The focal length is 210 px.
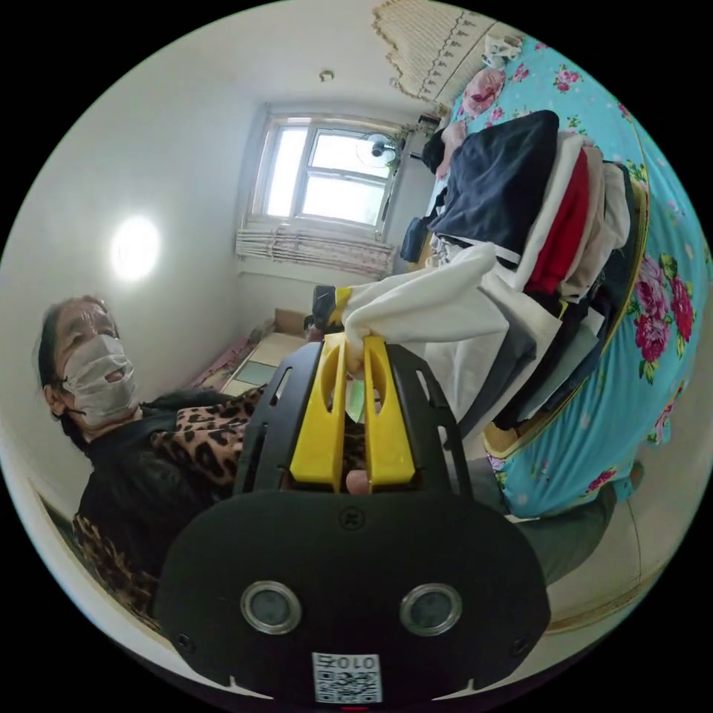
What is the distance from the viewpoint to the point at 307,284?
2785mm

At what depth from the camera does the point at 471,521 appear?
0.042 m

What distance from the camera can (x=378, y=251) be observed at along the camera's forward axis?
2.446m

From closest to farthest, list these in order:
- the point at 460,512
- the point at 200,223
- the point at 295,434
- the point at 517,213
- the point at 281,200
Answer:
1. the point at 460,512
2. the point at 295,434
3. the point at 517,213
4. the point at 200,223
5. the point at 281,200

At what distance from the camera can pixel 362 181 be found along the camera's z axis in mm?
2119

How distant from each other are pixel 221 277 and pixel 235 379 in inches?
55.43

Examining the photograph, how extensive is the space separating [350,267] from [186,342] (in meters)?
2.254

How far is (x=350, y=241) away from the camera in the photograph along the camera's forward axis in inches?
94.46

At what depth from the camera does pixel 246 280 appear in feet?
9.004

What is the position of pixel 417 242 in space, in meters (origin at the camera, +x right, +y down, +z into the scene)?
(0.506, -1.013, 1.522)

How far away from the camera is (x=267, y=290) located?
2.853m

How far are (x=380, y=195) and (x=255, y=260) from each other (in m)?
1.946

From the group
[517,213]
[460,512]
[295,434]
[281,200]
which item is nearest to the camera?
[460,512]

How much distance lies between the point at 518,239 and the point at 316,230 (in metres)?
2.769

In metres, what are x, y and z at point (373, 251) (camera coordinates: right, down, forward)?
(0.227, -1.449, 2.448)

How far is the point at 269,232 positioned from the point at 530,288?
300.5 cm

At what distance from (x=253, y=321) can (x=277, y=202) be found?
6.141ft

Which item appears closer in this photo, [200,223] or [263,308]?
[200,223]

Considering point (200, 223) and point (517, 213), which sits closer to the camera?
point (517, 213)

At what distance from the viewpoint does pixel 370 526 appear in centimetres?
4.3

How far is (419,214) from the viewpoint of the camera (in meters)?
2.170

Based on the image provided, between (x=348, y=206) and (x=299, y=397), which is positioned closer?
(x=299, y=397)

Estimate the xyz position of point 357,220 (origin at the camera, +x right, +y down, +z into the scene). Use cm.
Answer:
(1.9, -196.1, 246.6)
